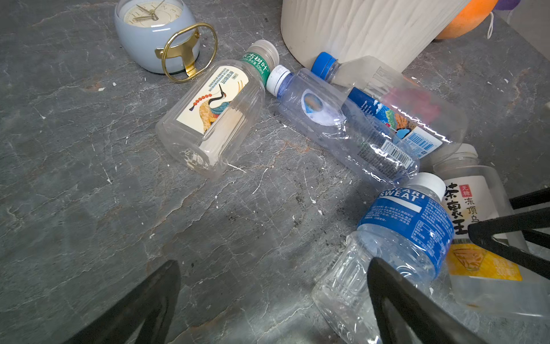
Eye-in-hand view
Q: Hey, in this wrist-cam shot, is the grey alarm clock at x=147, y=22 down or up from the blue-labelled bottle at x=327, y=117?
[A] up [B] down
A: A
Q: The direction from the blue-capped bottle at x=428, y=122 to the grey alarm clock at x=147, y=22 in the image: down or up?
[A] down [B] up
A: B
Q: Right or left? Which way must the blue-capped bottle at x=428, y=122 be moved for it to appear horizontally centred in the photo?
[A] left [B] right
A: A
